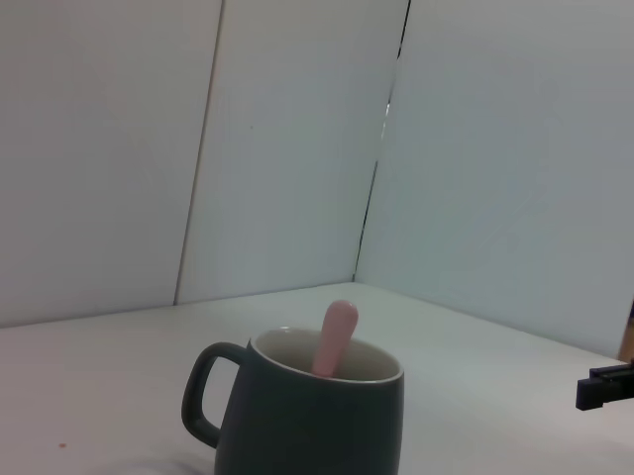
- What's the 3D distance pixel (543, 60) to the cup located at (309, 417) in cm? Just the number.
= 76.0
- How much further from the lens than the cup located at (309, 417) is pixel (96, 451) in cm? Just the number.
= 6.9
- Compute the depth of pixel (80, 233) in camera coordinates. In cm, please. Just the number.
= 54.4
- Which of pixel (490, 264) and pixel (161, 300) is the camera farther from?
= pixel (490, 264)
